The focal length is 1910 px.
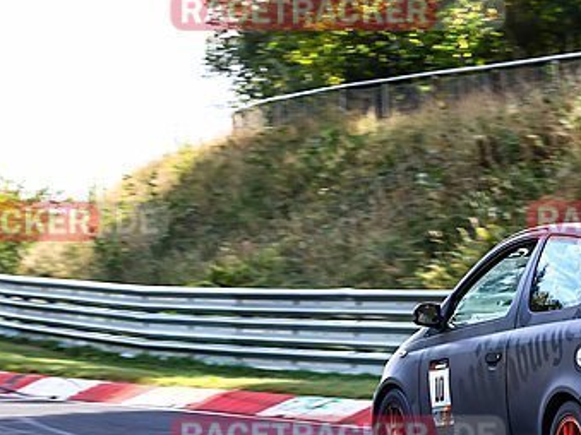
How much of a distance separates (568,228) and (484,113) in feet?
62.4

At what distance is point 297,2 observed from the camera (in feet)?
125

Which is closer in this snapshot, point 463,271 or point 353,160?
point 463,271

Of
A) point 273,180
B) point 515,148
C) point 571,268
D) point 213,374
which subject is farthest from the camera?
point 273,180

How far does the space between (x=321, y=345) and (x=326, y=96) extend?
1228cm

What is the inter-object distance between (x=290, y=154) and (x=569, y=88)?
7.11m

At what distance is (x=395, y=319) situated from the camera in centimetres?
2163

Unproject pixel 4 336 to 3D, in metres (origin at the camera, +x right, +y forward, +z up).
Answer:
(-4.98, 33.38, -2.08)

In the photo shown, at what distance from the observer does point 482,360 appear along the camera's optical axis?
1179 cm

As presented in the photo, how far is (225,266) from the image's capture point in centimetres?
3134

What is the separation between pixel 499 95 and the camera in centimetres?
3035

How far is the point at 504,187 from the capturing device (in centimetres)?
2844

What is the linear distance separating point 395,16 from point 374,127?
14.9 ft

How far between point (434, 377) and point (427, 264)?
1502 cm

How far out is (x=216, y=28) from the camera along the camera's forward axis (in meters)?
40.2

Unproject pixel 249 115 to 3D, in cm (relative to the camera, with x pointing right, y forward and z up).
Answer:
(-80, 3734, 199)

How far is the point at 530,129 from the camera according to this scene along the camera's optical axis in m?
29.3

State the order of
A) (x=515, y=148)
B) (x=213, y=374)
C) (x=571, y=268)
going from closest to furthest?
(x=571, y=268) → (x=213, y=374) → (x=515, y=148)

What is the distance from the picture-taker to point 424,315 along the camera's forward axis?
40.6 ft

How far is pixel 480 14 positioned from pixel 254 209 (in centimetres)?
615

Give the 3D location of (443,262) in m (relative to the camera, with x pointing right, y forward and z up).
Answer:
(2.17, 27.13, -0.65)

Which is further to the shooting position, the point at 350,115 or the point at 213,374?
the point at 350,115
